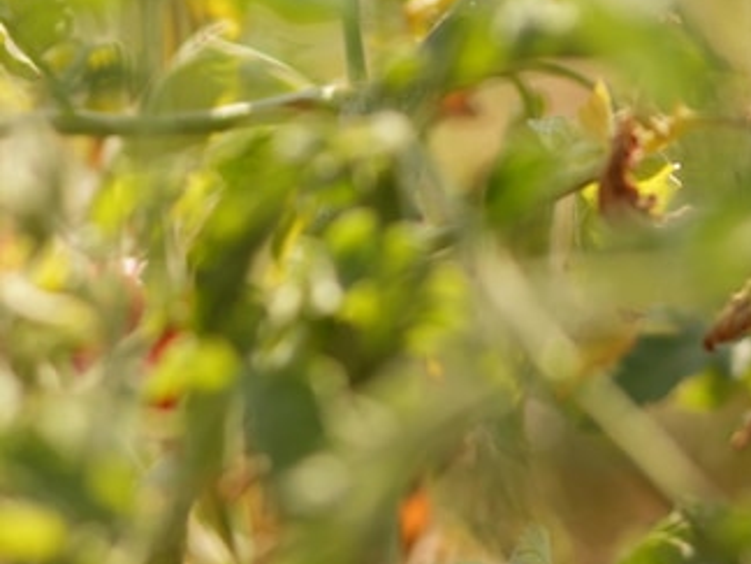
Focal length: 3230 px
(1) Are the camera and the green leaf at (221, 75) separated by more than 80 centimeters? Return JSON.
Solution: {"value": false}
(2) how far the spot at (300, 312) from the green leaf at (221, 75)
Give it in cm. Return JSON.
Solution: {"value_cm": 4.4}
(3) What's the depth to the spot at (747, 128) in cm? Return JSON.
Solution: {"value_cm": 48.3}
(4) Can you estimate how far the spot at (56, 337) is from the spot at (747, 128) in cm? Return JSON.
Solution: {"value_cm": 12.4}
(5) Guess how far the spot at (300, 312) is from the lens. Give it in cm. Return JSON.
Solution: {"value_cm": 47.8}
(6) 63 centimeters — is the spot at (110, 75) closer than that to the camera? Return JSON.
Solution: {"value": true}
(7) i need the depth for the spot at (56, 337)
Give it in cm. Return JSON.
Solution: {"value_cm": 52.8}
